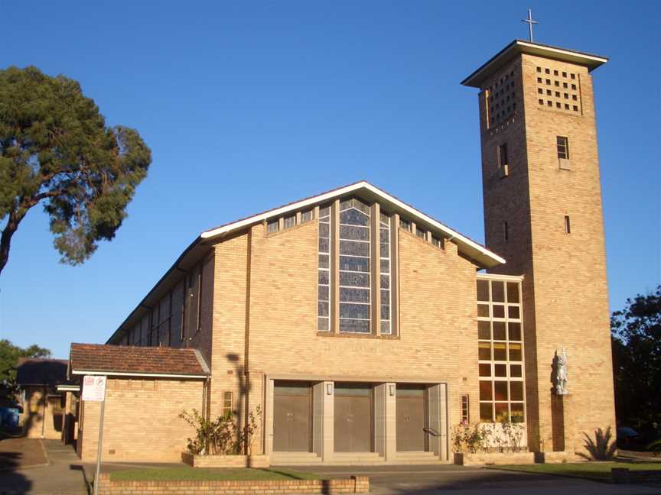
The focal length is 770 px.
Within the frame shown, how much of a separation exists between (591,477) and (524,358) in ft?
30.4

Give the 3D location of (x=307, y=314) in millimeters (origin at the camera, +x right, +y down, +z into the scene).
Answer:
(-815, 2417, 27797)

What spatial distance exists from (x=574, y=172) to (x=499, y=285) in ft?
19.9

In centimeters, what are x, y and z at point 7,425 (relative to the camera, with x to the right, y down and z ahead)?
(-2598, 1430, 6188)

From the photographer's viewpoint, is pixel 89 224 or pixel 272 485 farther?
pixel 89 224

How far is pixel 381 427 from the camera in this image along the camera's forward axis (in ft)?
92.1

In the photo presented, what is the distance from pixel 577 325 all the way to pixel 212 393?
1511cm

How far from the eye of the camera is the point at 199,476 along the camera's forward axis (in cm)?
1938

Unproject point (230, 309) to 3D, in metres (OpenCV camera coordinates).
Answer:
(-3.52, 2.20, 27.12)

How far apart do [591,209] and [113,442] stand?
21.3 m

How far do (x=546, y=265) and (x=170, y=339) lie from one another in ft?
57.1

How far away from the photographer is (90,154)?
3042cm

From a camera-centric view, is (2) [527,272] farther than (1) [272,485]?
Yes

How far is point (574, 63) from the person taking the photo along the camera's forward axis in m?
34.4

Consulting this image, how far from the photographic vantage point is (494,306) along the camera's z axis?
31422mm

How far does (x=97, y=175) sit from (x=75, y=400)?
1821 centimetres

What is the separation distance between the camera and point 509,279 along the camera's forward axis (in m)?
31.6

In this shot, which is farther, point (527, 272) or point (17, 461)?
point (527, 272)

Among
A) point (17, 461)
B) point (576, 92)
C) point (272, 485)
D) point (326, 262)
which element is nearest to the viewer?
point (272, 485)

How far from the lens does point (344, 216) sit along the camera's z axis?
2936cm

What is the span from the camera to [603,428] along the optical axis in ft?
101

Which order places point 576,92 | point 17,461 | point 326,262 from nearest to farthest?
1. point 17,461
2. point 326,262
3. point 576,92

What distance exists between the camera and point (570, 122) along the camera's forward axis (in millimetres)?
33500
